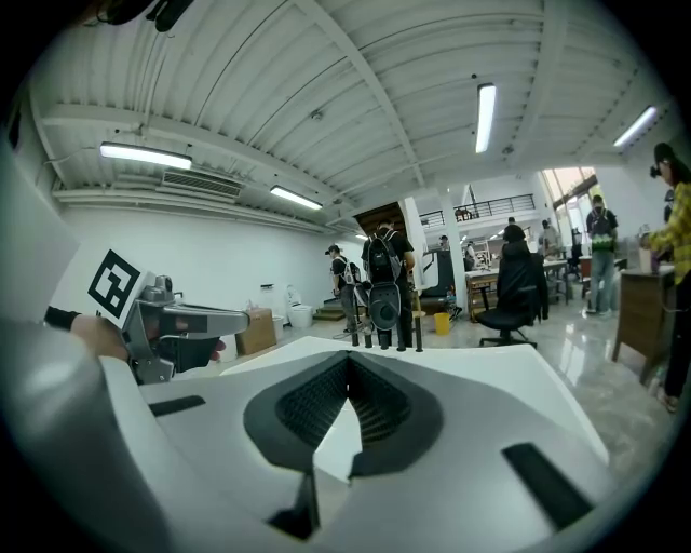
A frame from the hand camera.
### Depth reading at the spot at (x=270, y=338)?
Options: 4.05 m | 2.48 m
2.48 m

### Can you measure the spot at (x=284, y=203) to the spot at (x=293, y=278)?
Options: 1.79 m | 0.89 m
1.79 m

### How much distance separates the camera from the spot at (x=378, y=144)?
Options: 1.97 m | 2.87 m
1.97 m

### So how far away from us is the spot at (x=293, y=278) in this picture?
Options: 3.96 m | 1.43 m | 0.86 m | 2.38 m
3.96 m

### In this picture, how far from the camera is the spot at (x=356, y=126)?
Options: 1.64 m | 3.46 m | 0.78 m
1.64 m

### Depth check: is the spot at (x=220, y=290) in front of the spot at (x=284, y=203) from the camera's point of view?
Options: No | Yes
Yes

